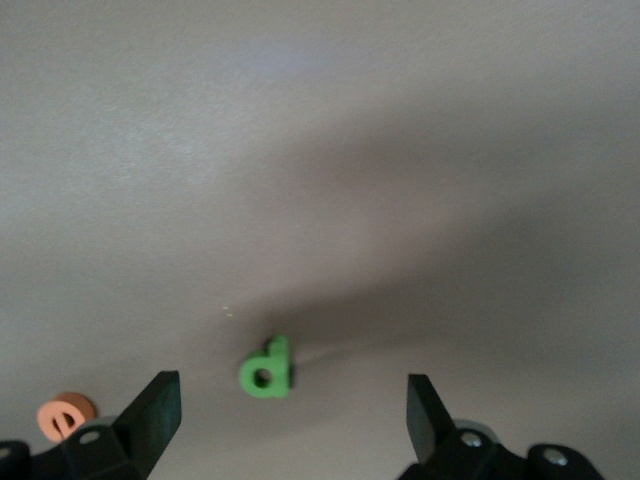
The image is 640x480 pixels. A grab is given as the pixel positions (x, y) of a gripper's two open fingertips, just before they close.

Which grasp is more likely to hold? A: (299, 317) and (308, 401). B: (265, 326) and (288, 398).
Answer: B

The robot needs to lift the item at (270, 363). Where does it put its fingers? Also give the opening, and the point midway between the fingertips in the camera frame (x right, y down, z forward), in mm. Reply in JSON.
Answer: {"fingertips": [[222, 364], [308, 365]], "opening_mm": 45, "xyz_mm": [-29, 63, 199]}

